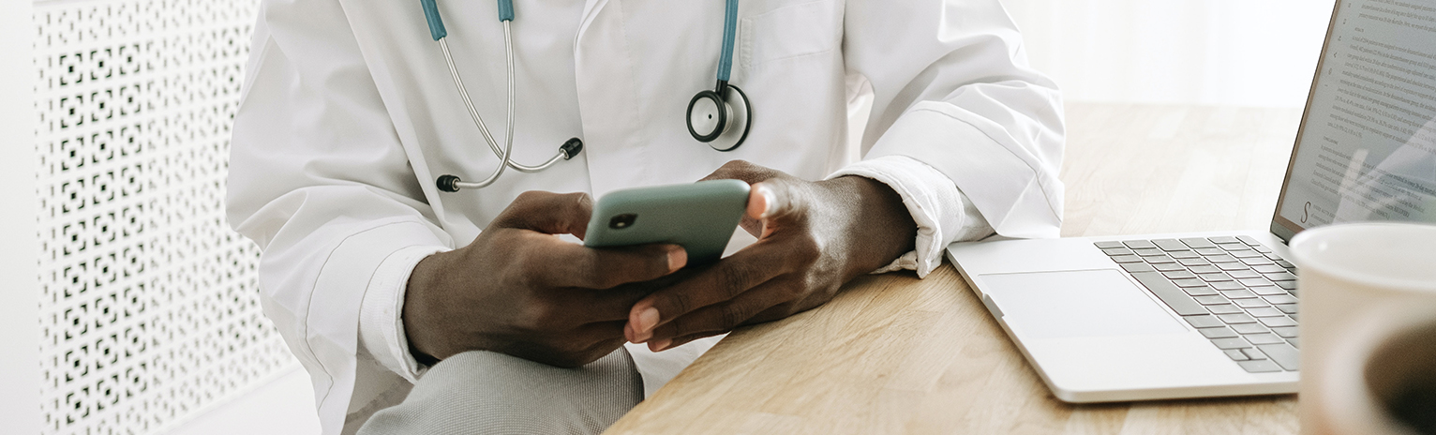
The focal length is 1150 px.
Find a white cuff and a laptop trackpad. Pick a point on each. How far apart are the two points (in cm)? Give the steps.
White cuff: pixel (923, 208), depth ~ 78.1 cm
Laptop trackpad: pixel (1077, 305), depth ~ 68.8 cm
Gap across the image ~ 9.6 cm
Depth gap = 78.1 - 68.8 = 9.3 cm
Straight-line distance = sqrt(gap across the image**2 + depth gap**2) = sqrt(9.6**2 + 9.3**2) = 13.4 cm
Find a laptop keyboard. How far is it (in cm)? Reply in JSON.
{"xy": [1222, 293], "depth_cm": 69.8}
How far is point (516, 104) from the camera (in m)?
1.014
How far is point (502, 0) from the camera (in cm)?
95.8
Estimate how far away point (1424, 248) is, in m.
0.457
